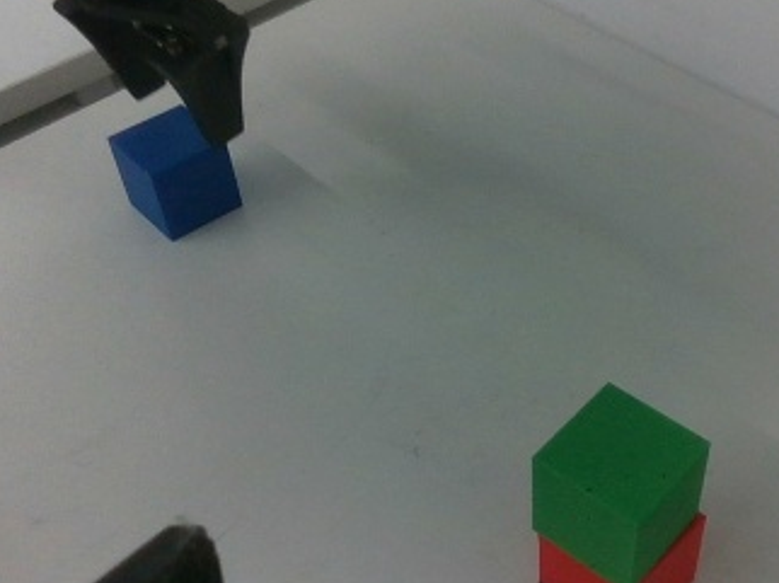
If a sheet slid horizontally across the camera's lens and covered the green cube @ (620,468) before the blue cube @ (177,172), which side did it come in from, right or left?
right
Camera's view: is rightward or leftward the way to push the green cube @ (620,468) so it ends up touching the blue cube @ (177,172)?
leftward
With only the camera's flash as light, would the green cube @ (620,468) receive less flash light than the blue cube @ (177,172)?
no
